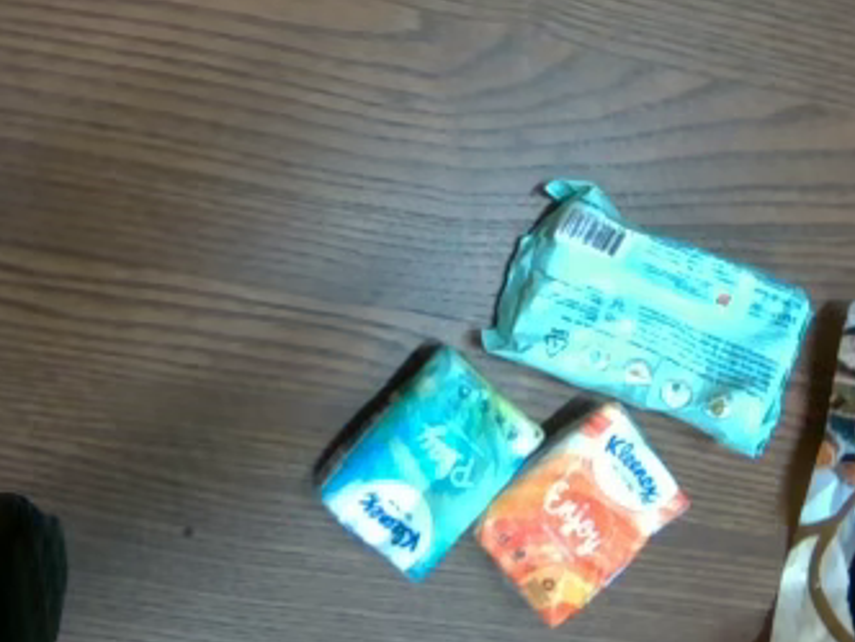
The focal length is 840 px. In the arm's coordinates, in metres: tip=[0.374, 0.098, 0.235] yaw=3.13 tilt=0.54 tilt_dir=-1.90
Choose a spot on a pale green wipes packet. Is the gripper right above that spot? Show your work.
Pale green wipes packet: pixel (637, 315)
Going straight down, the gripper lands at: (335, 366)
Error right in the picture ≈ 0.117 m
Error up in the picture ≈ 0.020 m
Picture right, in the arm's axes = (cos(yaw), sin(yaw)) = (cos(3.13), sin(3.13)) = (-1.000, 0.012)
Picture up, in the arm's axes = (-sin(yaw), cos(yaw)) = (-0.012, -1.000)
Move = error right × picture right + error up × picture up = 0.117 × (-1.000, 0.012) + 0.020 × (-0.012, -1.000) = (-0.117, -0.019) m
Goal = tip + move = (0.374, 0.098) + (-0.117, -0.019) = (0.257, 0.079) m
Length of the move = √((-0.117)² + (-0.019)²) = 0.119 m
Lined up (within 0.02 m)? 0.119 ≥ 0.02, so no
